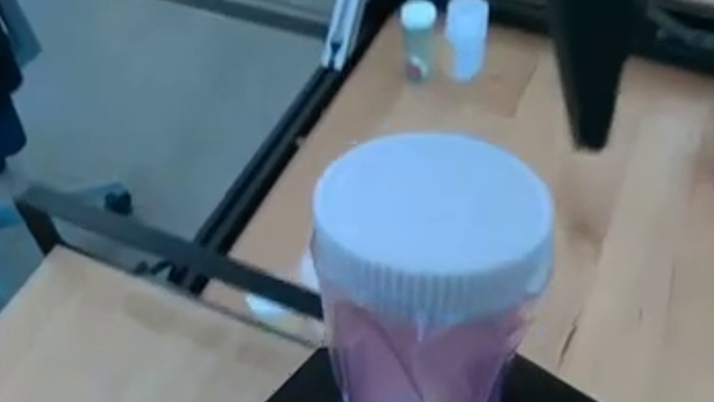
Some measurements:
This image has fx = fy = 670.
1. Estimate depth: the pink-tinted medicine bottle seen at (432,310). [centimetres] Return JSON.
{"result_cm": 6.8}
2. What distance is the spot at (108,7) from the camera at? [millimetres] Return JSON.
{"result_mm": 2084}
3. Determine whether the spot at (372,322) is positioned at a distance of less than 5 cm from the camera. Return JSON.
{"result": false}
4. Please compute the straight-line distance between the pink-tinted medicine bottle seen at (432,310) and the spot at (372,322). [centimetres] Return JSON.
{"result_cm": 0.7}
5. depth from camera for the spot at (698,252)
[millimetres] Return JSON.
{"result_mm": 452}
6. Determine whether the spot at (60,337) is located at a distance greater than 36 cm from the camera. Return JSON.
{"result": false}
